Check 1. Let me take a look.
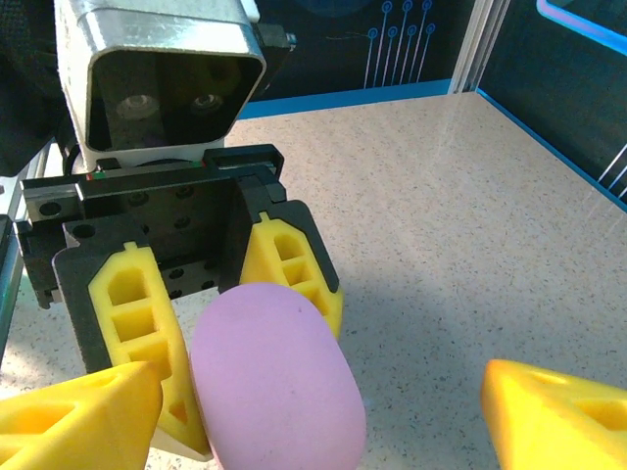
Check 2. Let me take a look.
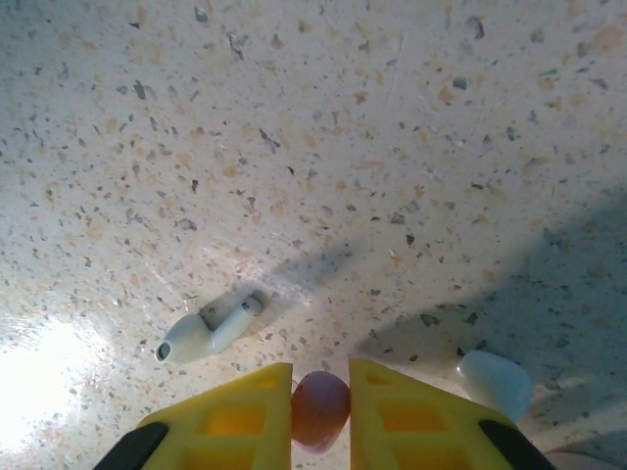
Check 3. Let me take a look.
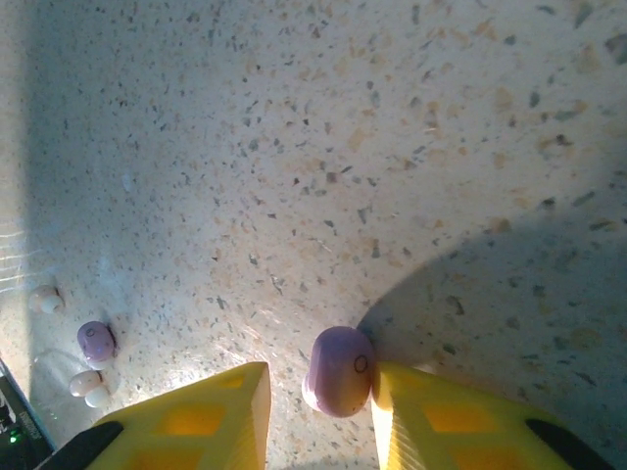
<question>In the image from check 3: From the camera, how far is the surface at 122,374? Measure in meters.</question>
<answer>I'd estimate 0.210 metres.</answer>
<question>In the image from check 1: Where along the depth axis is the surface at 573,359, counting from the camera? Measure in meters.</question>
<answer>I'd say 0.347 metres.</answer>
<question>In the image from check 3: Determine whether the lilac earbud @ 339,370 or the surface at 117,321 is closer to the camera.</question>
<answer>The lilac earbud @ 339,370, by the look of it.</answer>
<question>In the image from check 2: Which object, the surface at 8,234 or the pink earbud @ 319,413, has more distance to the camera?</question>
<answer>The surface at 8,234 is more distant.</answer>
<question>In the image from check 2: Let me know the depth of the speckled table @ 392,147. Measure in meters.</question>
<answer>About 0.087 metres.</answer>
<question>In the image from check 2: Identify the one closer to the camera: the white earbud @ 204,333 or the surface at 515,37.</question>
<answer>It's the surface at 515,37.</answer>
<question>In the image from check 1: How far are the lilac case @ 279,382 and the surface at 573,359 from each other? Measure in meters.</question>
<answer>About 0.358 metres.</answer>
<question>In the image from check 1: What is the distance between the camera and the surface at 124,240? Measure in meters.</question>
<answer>Somewhere near 0.115 metres.</answer>
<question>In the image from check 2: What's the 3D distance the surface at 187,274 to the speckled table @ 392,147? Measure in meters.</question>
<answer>They're about 0.070 metres apart.</answer>
